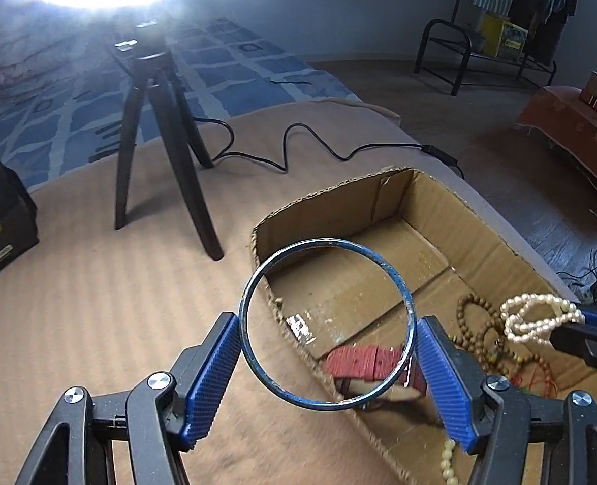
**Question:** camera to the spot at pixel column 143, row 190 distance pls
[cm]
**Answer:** 32.5 cm

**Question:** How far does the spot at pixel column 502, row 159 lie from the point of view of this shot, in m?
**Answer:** 1.027 m

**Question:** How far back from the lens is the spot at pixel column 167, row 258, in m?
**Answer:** 0.269 m

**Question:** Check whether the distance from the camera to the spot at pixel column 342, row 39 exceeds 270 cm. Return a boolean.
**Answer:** False

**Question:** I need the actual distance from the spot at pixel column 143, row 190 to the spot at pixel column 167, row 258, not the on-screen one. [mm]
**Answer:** 110 mm

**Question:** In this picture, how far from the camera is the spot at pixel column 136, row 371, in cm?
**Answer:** 19.9 cm

